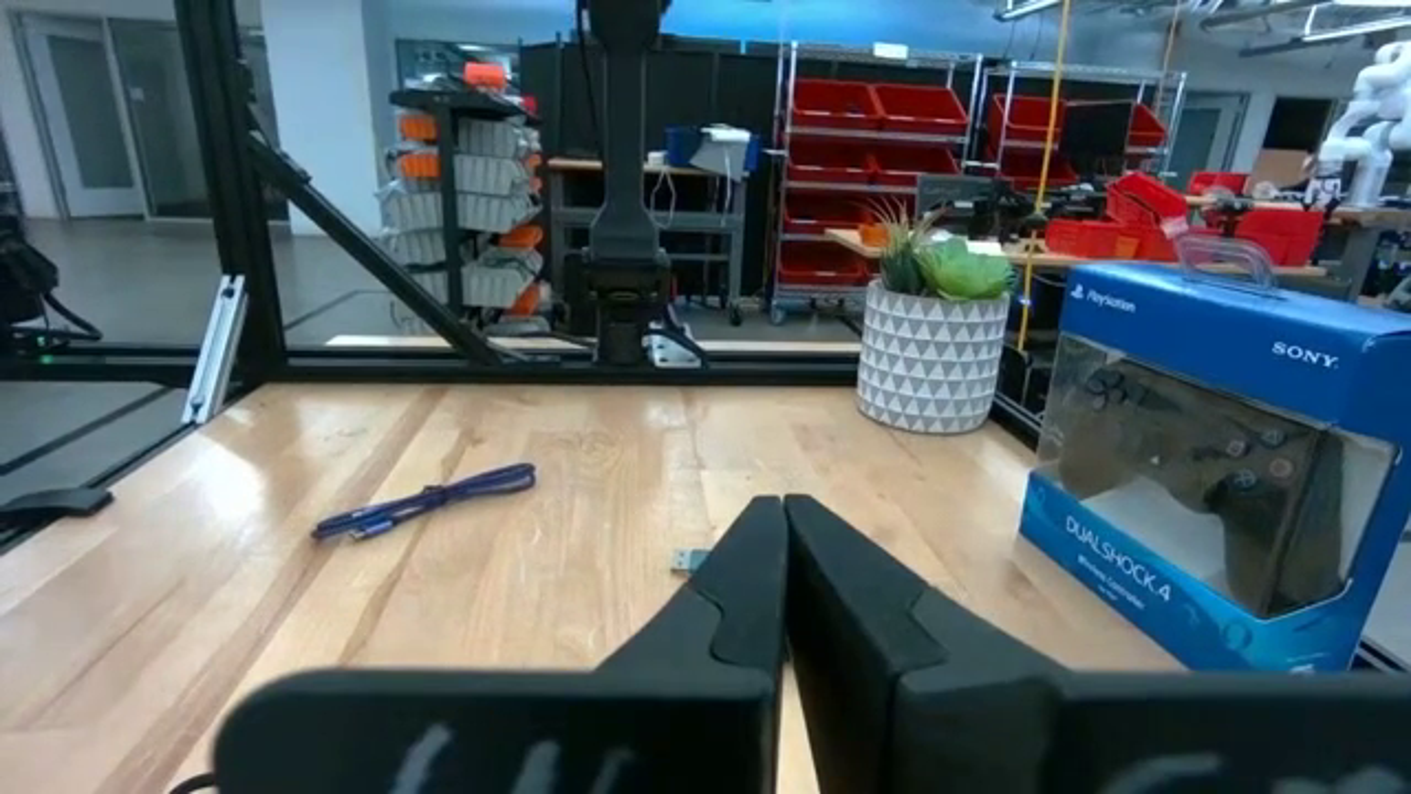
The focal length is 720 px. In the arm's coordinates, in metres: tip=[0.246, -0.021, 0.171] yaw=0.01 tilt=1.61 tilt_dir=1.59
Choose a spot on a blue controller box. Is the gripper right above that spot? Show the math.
Blue controller box: at (1218, 499)
Spot straight below the gripper: below the image
Offset right in the image ≈ 0.245 m
Offset up in the image ≈ 0.221 m
Image right, in the arm's axes = (cos(yaw), sin(yaw)) = (cos(0.01), sin(0.01)) = (1.000, 0.010)
Image up, in the arm's axes = (-sin(yaw), cos(yaw)) = (-0.010, 1.000)
Move = offset right × image right + offset up × image up = 0.245 × (1.000, 0.010) + 0.221 × (-0.010, 1.000) = (0.243, 0.223) m
New position = tip + move = (0.246, -0.021) + (0.243, 0.223) = (0.489, 0.202) m
Distance to move = √(0.243² + 0.223²) = 0.330 m
Lined up (within 0.02 m)? 0.330 ≥ 0.02, so no
